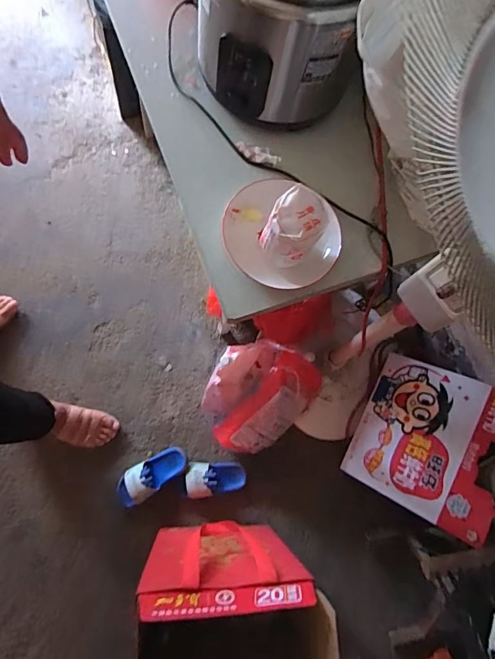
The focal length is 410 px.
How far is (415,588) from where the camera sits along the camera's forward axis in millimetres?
1065

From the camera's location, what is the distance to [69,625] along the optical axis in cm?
94.8

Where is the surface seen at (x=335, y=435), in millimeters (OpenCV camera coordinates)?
(244, 296, 1126)

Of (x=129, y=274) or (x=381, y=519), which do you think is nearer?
(x=381, y=519)

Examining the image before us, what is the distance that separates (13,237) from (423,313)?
1126mm

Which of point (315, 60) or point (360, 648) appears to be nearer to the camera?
point (315, 60)

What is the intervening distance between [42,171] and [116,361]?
0.634 metres

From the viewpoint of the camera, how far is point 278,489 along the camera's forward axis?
1.092 metres

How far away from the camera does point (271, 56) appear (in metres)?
0.605

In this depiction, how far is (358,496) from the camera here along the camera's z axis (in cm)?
105.7

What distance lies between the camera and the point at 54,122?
1281mm

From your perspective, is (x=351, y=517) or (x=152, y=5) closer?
(x=152, y=5)

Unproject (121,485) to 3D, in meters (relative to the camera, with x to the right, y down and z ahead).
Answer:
(-0.317, 0.395, 1.024)

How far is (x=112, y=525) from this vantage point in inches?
40.38

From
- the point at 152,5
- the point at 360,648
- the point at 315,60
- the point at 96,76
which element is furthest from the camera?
the point at 96,76

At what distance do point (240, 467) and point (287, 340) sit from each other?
36.3cm

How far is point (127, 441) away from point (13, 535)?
338mm

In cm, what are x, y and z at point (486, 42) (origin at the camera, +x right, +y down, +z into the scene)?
(11.6, -14.0, 19.8)

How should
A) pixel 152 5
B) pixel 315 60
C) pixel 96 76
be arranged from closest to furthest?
pixel 315 60
pixel 152 5
pixel 96 76

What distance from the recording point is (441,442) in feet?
3.134

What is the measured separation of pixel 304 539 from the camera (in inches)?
41.97

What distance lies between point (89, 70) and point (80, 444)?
3.927ft

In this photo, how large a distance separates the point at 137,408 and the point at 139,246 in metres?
0.477
